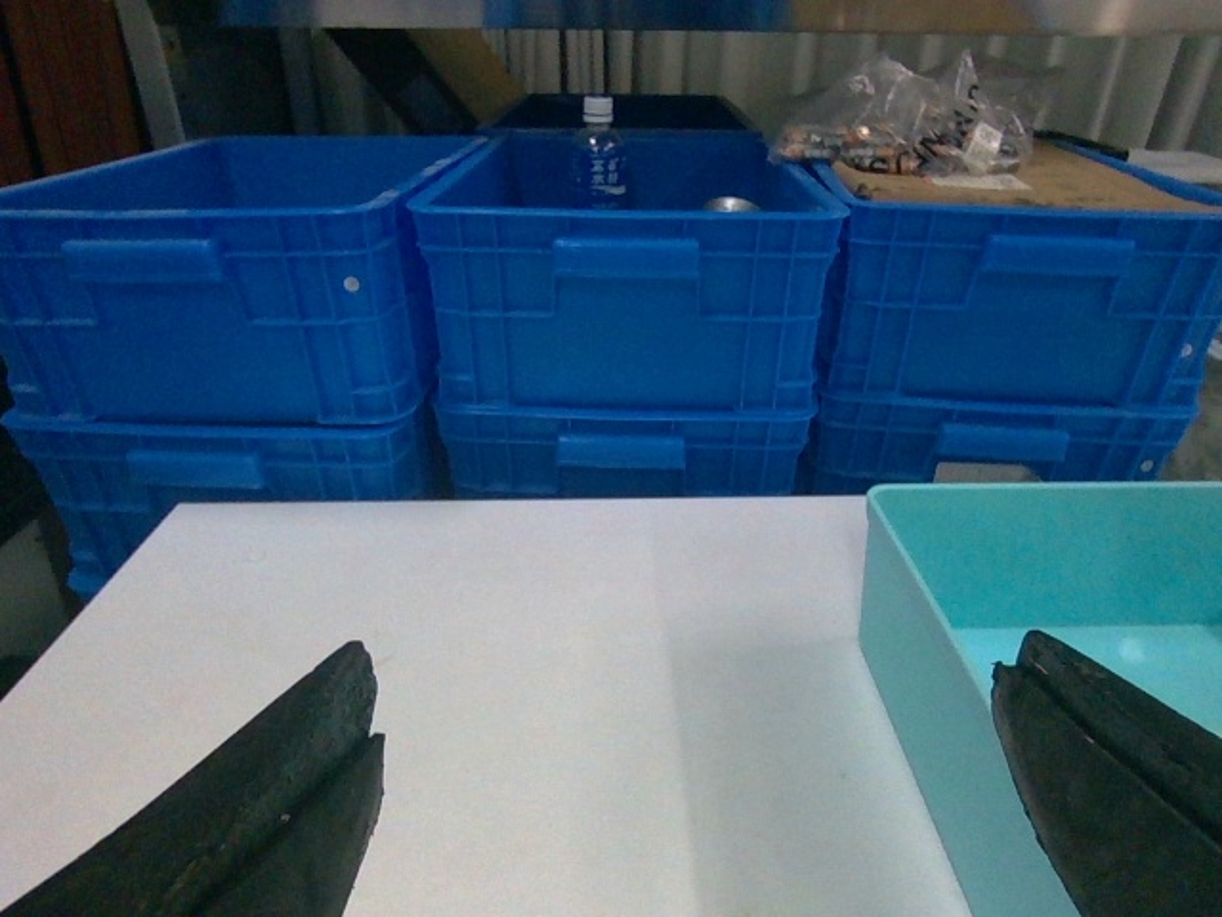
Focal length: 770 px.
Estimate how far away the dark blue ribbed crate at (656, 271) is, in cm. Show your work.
Physical span ~ 29.0 cm
Edge pixels: (430, 271), (825, 271)
Apparent span = 825 - 430 = 395 px
Depth = focal length * physical span / apparent span = 770 * 29.0 / 395 = 56.5 cm
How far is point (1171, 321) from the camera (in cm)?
60.3
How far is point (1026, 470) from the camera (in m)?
0.670
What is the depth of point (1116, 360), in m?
0.623
